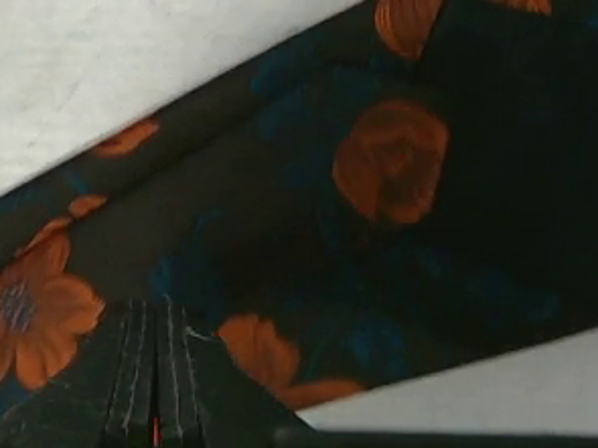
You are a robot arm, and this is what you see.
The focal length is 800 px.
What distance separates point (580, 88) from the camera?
Estimated at 0.151 meters.
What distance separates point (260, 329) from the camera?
Estimated at 0.173 meters.
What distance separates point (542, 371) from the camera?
Estimated at 0.183 meters.
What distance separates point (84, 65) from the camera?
Estimated at 0.160 meters.
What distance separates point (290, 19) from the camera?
Estimated at 0.155 meters.
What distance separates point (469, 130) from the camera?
Estimated at 0.154 meters.
